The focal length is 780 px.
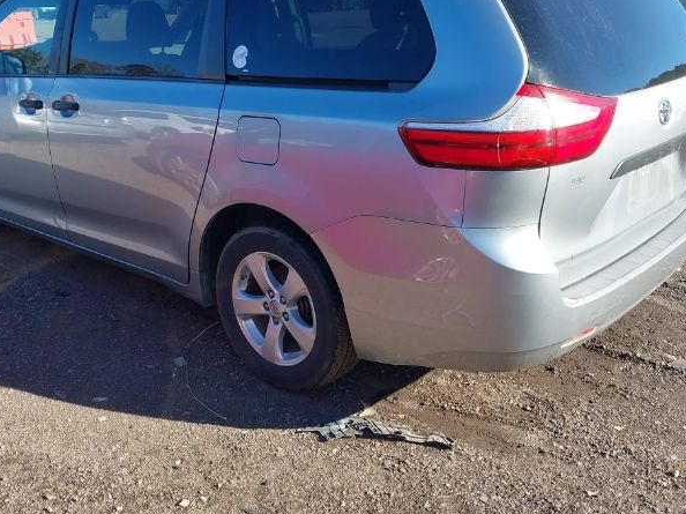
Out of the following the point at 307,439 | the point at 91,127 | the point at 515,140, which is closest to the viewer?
the point at 515,140

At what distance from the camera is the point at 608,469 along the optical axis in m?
2.96

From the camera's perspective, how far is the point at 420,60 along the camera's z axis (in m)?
2.76

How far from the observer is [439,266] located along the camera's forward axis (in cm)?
273

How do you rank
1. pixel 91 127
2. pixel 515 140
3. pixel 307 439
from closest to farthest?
pixel 515 140 → pixel 307 439 → pixel 91 127

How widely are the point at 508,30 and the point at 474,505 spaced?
1.62 metres

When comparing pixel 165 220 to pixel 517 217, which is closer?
pixel 517 217

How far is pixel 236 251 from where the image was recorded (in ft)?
11.2

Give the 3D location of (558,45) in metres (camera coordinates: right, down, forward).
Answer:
(0.74, -0.73, 2.72)

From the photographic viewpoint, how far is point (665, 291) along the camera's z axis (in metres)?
4.43

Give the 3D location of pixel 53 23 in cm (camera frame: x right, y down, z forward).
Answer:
(-161, -130, 423)

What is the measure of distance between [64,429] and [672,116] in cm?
277

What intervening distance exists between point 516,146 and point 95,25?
252 cm

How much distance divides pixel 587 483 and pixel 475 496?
41 centimetres

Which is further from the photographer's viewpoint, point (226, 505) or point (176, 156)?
point (176, 156)

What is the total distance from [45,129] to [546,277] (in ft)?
9.31

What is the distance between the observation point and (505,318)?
2.72m

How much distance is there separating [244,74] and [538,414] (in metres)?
1.88

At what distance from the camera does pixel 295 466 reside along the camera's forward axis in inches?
117

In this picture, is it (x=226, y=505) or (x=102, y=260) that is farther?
(x=102, y=260)

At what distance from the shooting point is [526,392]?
349 cm

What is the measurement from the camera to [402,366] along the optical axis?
377 centimetres

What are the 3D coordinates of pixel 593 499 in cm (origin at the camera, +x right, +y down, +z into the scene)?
(86, 84, 280)
